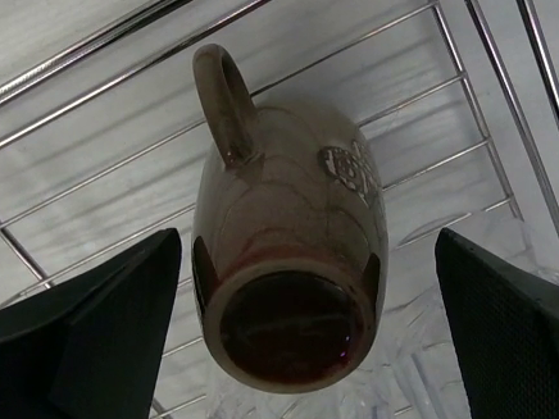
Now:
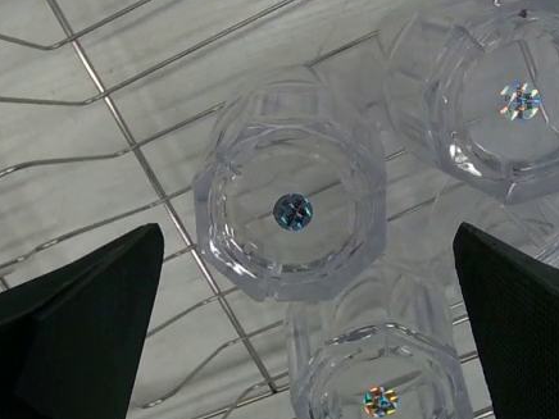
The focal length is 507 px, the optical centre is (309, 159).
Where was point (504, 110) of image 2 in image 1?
out of view
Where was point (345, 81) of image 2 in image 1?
hidden
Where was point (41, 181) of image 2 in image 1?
hidden
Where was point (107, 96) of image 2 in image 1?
hidden
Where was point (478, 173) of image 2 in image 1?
out of view
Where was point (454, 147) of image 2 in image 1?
out of view
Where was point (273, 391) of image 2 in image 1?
out of view
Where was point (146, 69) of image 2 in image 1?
hidden
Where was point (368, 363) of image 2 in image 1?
out of view
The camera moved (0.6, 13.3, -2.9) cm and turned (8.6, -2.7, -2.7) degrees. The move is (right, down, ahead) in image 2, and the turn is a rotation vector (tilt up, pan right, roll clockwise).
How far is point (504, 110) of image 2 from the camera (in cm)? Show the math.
Match in image 1: out of view, so can't triangulate
Estimated depth ≈ 15.4 cm
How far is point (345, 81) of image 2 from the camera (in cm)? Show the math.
Match in image 1: hidden, so can't triangulate
Estimated depth ≈ 26.2 cm
